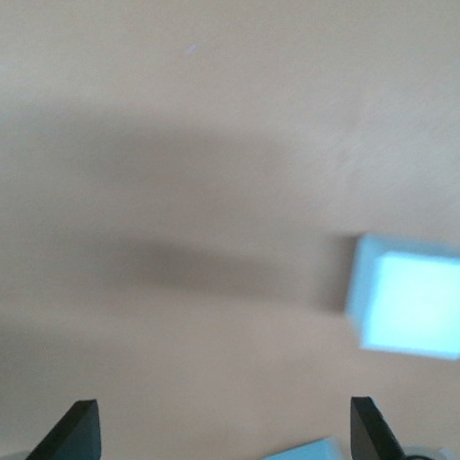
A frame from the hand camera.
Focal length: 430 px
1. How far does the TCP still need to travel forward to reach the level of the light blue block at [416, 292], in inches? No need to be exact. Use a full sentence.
Along the tool axis, the light blue block at [416, 292] sits beyond the tool tip by 4 inches.
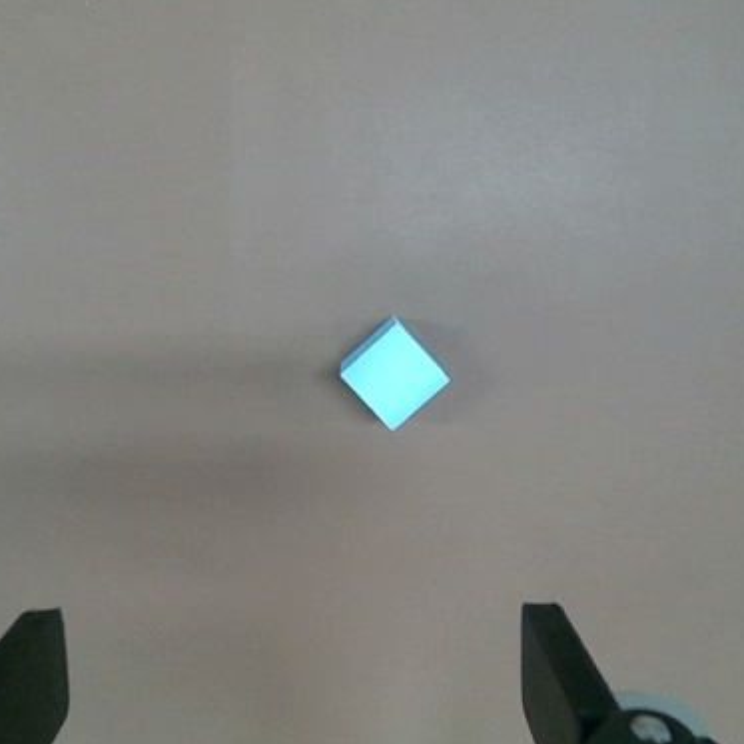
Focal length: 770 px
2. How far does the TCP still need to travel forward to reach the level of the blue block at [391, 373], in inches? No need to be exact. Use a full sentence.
Along the tool axis, the blue block at [391, 373] sits beyond the tool tip by 17 inches.
